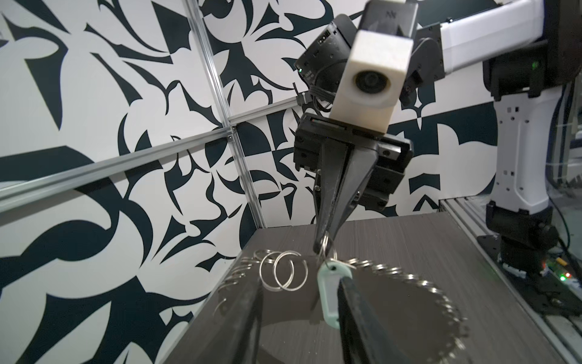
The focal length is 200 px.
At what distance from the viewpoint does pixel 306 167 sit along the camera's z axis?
0.213 m

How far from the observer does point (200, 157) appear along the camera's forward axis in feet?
2.265

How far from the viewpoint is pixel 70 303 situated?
1.187ft

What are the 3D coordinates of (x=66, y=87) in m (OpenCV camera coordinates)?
(-0.449, -0.155, 0.392)

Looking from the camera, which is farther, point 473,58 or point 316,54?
point 473,58

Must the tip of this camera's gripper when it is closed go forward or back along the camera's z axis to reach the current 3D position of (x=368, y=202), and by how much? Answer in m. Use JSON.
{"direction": "forward", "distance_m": 0.107}

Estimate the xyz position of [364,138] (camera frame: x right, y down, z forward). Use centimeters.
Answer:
(5.5, -2.8, 17.1)

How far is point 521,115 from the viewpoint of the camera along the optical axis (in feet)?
1.081

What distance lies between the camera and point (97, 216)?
0.413 metres

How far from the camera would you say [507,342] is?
325mm

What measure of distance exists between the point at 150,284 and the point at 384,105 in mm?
613

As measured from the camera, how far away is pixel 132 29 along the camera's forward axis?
528mm

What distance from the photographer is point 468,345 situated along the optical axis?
0.334 metres

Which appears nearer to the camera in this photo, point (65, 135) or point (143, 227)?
point (65, 135)

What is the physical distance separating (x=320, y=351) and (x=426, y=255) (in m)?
0.343

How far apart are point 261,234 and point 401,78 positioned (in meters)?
0.816

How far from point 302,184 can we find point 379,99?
2.372 ft

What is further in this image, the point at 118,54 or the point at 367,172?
the point at 118,54

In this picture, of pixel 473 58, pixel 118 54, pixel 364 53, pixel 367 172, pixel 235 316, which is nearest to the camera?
pixel 235 316

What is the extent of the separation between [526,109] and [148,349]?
84.8 centimetres

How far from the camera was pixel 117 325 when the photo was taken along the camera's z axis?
41.5 centimetres

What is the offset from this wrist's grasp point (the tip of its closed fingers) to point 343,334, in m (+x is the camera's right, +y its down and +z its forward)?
(0.019, 0.011, -0.010)

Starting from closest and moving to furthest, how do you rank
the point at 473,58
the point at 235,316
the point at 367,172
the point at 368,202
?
the point at 235,316, the point at 367,172, the point at 368,202, the point at 473,58

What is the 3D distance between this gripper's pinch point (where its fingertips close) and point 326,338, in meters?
0.404

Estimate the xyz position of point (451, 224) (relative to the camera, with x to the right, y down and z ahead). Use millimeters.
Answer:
(455, 139, 604)

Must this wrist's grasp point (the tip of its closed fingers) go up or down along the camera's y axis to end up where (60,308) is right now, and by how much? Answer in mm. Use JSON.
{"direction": "down", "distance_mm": 165}

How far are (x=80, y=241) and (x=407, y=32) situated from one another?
0.578 m
